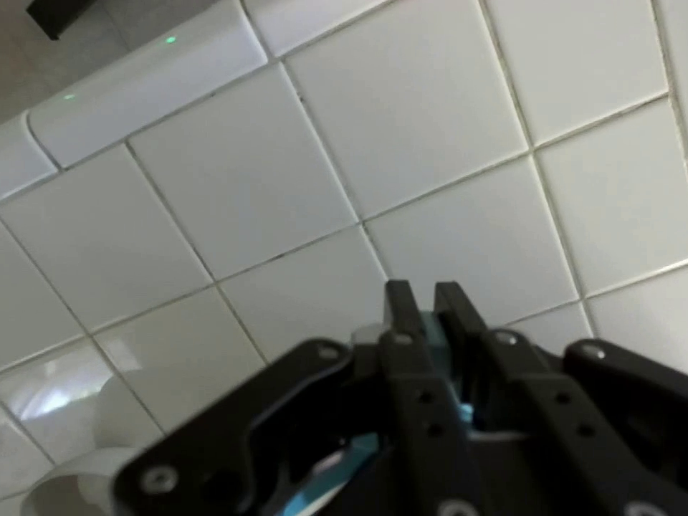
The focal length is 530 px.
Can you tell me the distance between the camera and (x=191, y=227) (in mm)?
350

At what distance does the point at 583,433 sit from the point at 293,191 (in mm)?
268

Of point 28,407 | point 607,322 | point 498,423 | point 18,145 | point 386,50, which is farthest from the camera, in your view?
point 28,407

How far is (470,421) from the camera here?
0.13 metres

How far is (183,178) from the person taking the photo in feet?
1.10

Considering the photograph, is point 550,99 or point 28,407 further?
point 28,407

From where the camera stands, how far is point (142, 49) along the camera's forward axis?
0.30 meters

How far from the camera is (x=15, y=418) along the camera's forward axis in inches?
17.07

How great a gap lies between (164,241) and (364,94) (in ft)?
0.54

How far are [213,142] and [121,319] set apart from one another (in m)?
0.16

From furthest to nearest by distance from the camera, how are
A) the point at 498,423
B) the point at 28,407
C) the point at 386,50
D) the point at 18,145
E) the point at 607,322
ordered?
1. the point at 28,407
2. the point at 607,322
3. the point at 18,145
4. the point at 386,50
5. the point at 498,423

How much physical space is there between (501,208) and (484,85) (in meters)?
0.08

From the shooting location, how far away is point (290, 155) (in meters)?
0.33

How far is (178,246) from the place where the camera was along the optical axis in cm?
35.6

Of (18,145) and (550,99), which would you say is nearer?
(550,99)

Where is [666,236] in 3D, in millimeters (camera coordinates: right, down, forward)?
(204, -13, 338)

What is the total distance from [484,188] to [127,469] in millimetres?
285

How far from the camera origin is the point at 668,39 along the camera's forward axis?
0.954 ft

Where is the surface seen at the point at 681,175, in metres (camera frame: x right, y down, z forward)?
(0.204, -0.050, 0.322)

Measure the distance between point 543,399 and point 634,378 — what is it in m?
0.03

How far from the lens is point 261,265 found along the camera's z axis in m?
0.36

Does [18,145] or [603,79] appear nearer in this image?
[603,79]

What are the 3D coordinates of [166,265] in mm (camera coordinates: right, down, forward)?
(-124, 5, 363)
